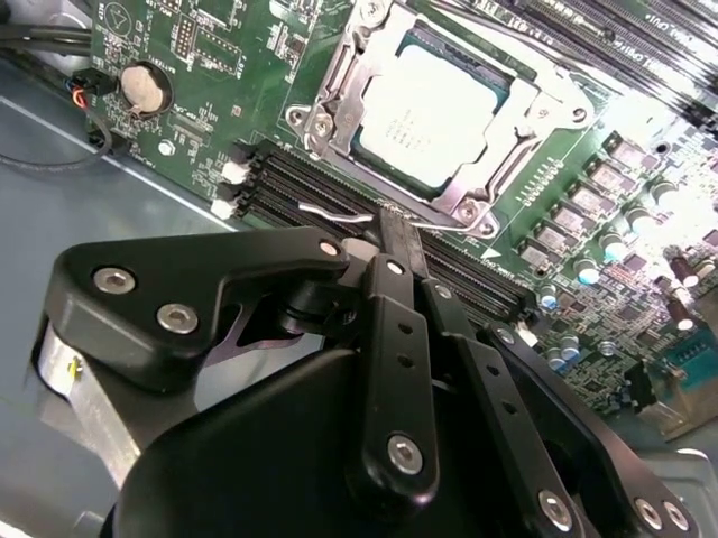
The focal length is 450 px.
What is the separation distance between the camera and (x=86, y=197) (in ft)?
0.650

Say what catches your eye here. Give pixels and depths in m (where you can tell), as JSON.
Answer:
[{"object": "thin wire lever", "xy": [344, 218]}, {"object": "green motherboard", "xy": [214, 34], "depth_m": 0.179}]

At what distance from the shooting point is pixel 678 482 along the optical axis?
16.6 centimetres

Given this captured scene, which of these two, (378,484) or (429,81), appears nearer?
(378,484)

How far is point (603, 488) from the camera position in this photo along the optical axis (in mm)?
86

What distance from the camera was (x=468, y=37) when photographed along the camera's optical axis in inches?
6.03

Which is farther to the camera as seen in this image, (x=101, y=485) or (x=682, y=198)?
(x=682, y=198)

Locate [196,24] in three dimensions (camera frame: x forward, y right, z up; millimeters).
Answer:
(178, -65, 98)

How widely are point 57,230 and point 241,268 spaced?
0.133 m

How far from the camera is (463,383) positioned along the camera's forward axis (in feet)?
0.306

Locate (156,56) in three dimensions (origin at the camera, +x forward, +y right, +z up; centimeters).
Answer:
(19.0, -8.7, 9.0)

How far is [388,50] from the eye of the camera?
0.159 m

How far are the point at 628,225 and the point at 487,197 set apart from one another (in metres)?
0.057

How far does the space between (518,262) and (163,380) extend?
16.6 cm

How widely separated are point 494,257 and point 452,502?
5.70 inches

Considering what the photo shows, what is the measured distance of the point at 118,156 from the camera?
21.8 cm

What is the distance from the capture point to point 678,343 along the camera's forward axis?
20.0cm

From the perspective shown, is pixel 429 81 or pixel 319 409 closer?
pixel 319 409
